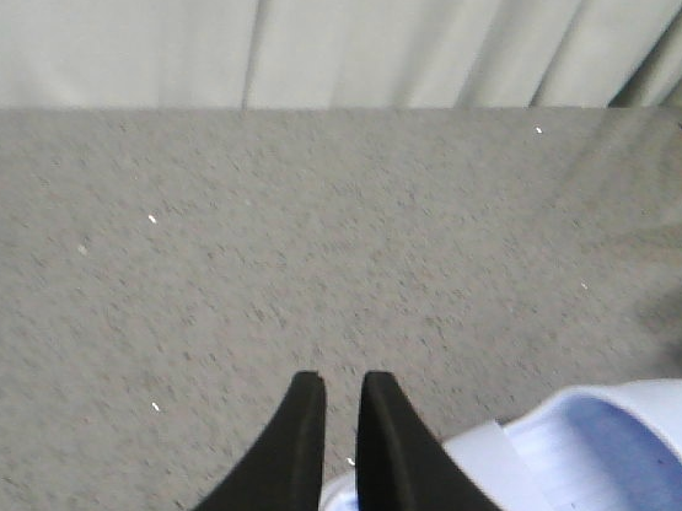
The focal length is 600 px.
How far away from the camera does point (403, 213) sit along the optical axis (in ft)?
1.635

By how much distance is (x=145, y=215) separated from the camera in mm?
397

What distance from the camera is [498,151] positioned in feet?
2.063

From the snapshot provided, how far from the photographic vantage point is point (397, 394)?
0.336 feet

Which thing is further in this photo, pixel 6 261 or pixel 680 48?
pixel 680 48

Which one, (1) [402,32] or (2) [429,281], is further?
(1) [402,32]

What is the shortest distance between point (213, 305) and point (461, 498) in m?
0.306

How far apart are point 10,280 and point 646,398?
337 millimetres

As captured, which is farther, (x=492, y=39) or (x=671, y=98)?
(x=671, y=98)

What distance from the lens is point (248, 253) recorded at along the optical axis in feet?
1.333

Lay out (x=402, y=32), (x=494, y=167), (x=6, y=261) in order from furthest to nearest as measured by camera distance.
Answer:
(x=494, y=167)
(x=402, y=32)
(x=6, y=261)

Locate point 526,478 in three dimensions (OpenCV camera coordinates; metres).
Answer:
(0.087, 0.104, 0.288)

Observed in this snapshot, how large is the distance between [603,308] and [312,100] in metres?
0.311

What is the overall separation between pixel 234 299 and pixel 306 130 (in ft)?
0.685

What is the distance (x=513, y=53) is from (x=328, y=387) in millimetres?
460

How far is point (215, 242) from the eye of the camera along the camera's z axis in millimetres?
403

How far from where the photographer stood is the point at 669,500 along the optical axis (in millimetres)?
290

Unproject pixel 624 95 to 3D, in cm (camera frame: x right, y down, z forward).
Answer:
(39.5, -22.3, 84.2)

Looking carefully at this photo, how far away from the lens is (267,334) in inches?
14.39

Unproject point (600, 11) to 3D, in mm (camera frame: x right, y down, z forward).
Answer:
(290, -273, 677)

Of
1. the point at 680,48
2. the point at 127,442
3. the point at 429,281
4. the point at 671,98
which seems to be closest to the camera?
the point at 127,442

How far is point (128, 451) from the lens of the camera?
0.290m

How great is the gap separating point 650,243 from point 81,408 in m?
0.540
